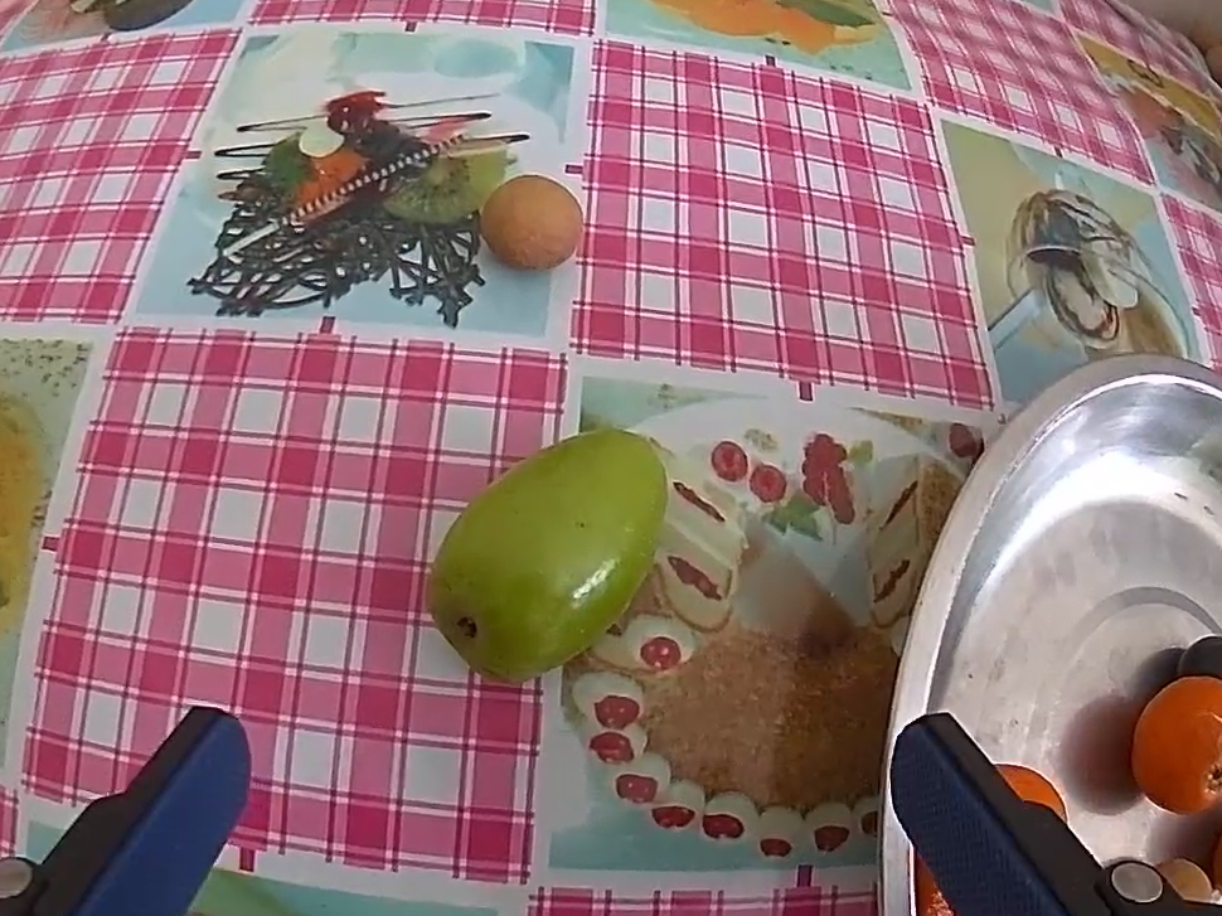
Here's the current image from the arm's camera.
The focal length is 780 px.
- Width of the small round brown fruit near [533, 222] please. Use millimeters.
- 25 mm
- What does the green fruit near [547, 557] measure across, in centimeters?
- 3.5 cm
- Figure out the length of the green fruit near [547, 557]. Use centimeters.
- 5.7 cm
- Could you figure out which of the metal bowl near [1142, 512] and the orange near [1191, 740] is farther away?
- the metal bowl
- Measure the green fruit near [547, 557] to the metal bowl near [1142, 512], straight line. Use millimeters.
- 187 mm
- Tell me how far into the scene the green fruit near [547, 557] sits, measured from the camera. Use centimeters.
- 14.1 cm
